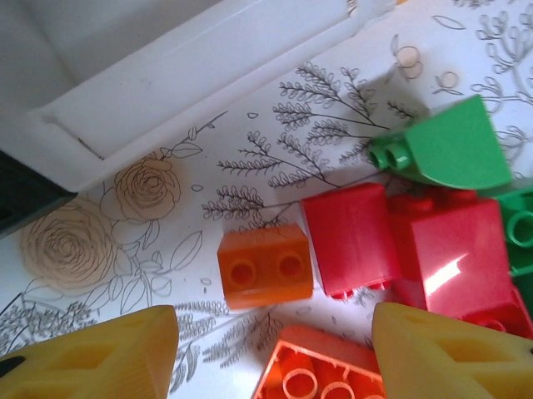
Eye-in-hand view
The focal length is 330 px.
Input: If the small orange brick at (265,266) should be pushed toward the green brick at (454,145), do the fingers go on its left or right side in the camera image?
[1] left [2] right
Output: [1] left
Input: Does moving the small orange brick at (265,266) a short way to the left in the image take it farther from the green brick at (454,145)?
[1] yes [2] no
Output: [1] yes
